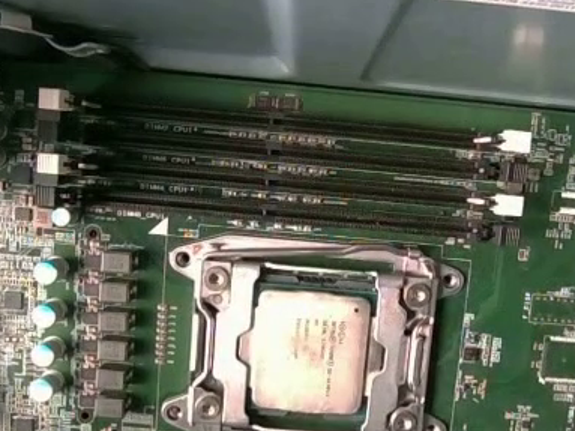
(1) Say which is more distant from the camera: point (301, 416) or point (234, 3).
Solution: Point (301, 416).
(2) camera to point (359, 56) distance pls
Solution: About 0.157 meters.
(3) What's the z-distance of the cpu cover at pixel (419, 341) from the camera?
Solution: About 0.201 meters.
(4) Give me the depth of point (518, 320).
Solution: About 0.207 meters.
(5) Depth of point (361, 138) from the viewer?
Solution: About 0.203 meters.
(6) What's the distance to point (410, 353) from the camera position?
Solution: About 0.203 meters.
